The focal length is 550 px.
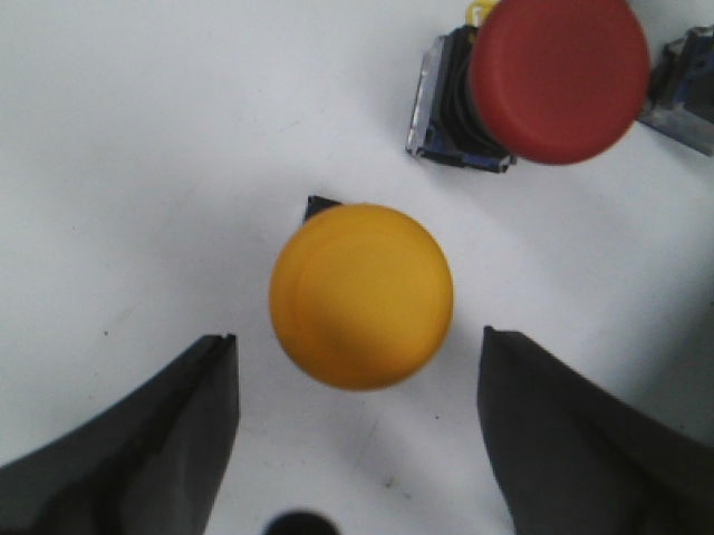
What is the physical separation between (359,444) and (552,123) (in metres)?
0.13

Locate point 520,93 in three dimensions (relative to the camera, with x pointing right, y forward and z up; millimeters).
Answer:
(33, 112, 30)

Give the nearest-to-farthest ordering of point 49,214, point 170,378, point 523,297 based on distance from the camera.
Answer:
point 170,378 → point 49,214 → point 523,297

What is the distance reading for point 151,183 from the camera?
17.6 cm

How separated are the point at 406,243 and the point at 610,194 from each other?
0.12 metres

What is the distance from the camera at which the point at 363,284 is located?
0.11 meters

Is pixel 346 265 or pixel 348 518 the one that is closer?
pixel 346 265

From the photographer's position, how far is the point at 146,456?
73 millimetres

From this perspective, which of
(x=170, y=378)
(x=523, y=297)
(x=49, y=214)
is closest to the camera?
(x=170, y=378)

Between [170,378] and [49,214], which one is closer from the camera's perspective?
[170,378]

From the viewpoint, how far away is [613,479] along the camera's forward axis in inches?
2.87

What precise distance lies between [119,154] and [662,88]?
17.9cm

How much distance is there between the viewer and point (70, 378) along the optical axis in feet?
0.58

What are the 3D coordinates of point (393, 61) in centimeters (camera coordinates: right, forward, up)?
(1.2, 18.3, 6.0)

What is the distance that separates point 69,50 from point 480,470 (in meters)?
0.20

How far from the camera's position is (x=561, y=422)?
8.8 centimetres

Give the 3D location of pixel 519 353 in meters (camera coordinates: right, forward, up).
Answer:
(0.032, 0.108, -0.022)

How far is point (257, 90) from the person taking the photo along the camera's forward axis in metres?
0.18

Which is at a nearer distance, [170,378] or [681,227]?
[170,378]

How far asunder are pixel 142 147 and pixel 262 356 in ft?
0.26

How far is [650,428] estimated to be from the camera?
0.259ft

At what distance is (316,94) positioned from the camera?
0.18 meters
